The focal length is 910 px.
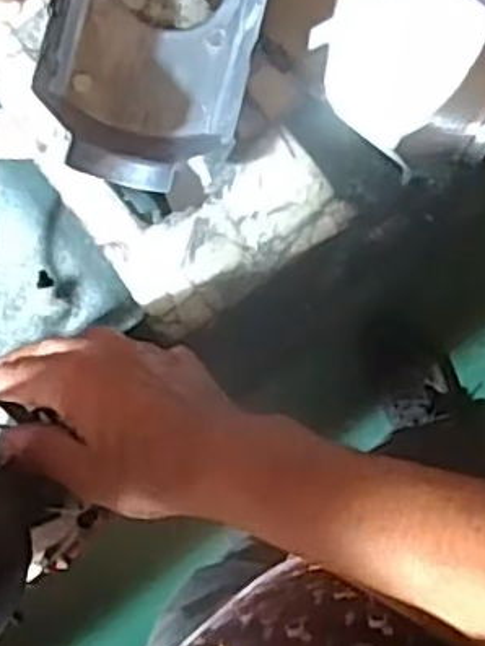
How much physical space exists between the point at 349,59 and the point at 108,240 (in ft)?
0.649

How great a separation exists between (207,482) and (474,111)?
31.1 centimetres

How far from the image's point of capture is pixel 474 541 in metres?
0.374

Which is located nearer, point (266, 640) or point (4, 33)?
point (266, 640)

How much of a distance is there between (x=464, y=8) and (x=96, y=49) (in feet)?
0.767

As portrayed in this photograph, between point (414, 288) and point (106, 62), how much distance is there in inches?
31.57

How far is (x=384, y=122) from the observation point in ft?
1.955

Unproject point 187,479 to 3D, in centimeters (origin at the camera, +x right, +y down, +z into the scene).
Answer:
(-2.4, 7.1, 43.3)

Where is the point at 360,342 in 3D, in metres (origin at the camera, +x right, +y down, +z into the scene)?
(0.169, 0.027, 1.297)

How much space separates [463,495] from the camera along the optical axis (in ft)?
1.272

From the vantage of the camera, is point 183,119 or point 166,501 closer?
point 166,501

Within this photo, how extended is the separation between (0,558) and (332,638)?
0.166 m

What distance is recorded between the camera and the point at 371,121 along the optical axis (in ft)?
1.962

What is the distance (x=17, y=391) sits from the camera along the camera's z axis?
0.487 metres

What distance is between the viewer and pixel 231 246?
60.1 centimetres

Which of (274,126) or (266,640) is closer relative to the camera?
(266,640)

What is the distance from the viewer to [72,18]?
56.7cm

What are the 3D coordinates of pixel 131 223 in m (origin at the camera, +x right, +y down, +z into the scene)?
(-0.073, -0.066, 0.604)

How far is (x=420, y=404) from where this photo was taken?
1259mm

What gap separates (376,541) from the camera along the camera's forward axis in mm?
394

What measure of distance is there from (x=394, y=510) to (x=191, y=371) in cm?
14.3
